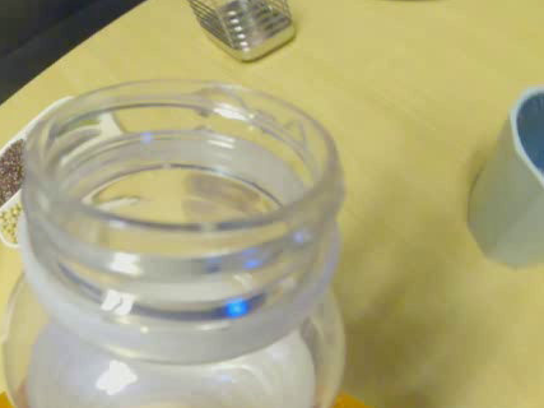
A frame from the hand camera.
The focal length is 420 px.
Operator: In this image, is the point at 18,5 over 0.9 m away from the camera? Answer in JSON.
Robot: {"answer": false}
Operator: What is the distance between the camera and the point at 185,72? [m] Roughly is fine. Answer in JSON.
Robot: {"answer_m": 0.39}
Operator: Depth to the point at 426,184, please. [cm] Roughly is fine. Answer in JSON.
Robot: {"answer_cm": 29}
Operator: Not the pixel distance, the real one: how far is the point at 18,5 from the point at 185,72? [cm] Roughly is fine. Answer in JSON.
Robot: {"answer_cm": 34}
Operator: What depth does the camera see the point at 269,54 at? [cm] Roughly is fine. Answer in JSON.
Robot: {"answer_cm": 38}
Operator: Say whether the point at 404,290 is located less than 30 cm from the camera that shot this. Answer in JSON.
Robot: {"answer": true}
